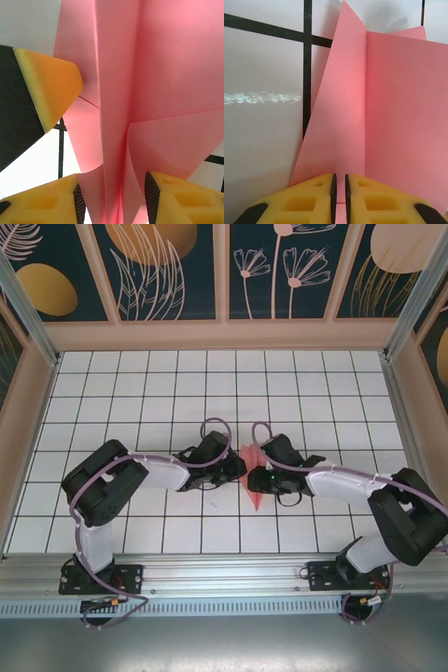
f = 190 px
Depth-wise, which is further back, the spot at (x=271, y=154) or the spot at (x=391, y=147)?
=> The spot at (x=391, y=147)
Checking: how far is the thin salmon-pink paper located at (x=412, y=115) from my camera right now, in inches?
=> About 3.5 inches
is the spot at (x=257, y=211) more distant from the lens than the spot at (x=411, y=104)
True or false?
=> False
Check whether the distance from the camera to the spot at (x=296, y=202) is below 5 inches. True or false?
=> True
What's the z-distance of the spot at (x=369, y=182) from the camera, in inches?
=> About 3.1 inches
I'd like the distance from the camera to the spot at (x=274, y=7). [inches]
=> About 2.8 inches
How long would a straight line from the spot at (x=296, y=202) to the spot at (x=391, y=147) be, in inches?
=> About 2.1 inches
